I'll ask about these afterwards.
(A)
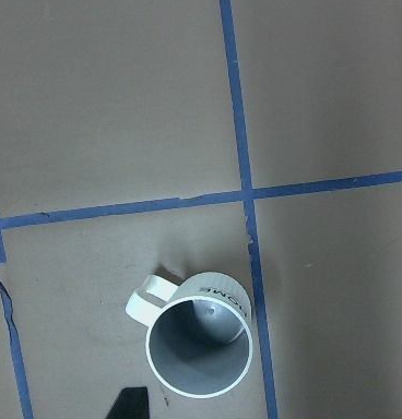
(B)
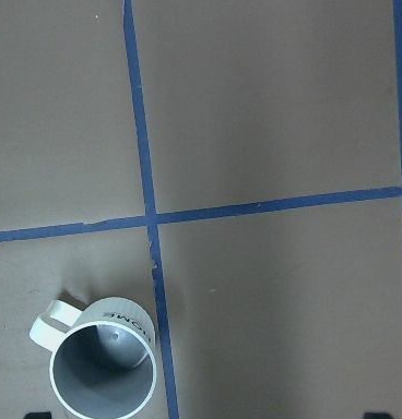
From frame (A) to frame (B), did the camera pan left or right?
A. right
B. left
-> A
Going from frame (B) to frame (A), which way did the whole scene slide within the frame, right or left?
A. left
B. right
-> B
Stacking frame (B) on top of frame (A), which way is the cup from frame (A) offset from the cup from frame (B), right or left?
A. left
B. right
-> B
